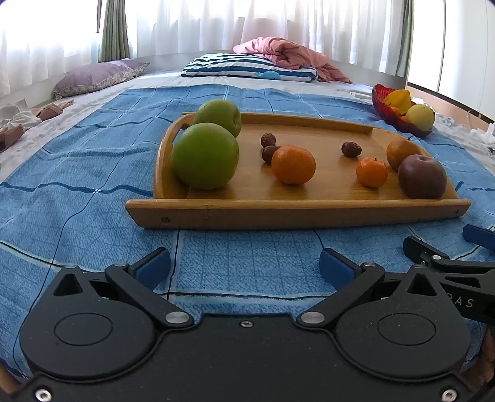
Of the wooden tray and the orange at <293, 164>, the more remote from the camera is the orange.
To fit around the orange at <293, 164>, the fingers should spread 42 mm.
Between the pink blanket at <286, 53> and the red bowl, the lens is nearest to the red bowl.
